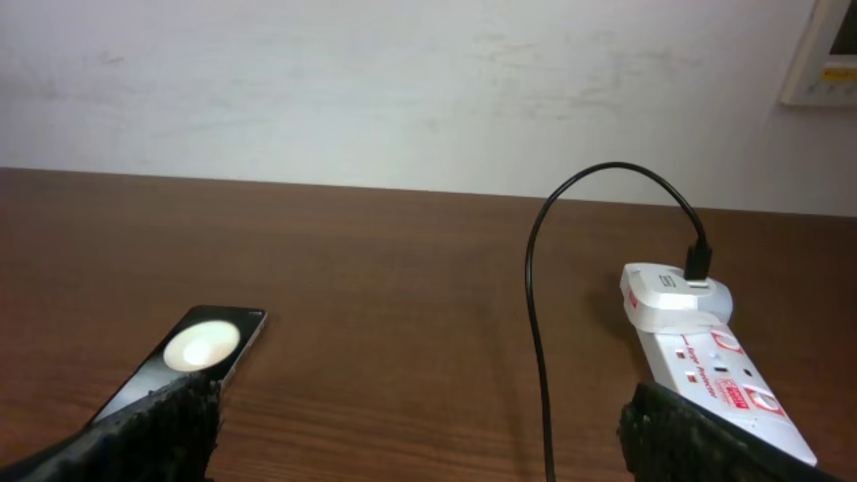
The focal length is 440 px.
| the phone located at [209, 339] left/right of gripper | left |
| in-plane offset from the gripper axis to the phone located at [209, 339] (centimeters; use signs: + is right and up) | -17.6, -14.9 |
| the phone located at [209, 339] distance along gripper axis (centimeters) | 21.3 |
